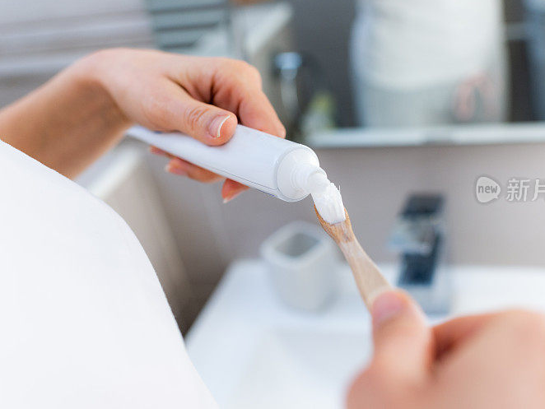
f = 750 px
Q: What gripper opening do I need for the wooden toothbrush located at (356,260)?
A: About 0.5 inches across.
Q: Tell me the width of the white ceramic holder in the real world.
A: Probably around 3.4 inches.
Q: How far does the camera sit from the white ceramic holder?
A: It's about 34.3 inches away.
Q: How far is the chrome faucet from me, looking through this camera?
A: That's 33.1 inches.
